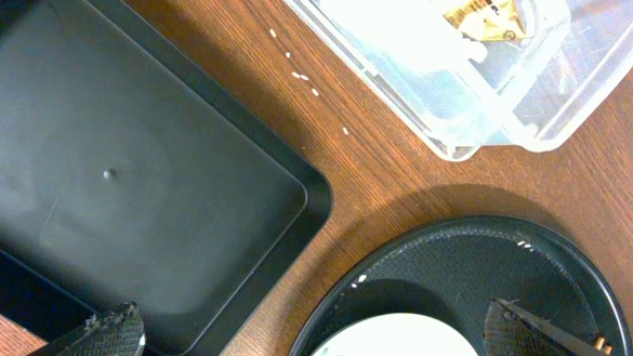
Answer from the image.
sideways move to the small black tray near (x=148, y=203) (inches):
5 left
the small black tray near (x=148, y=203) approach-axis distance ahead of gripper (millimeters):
153
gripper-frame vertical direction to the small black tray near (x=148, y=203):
down
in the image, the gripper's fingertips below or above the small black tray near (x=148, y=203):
below
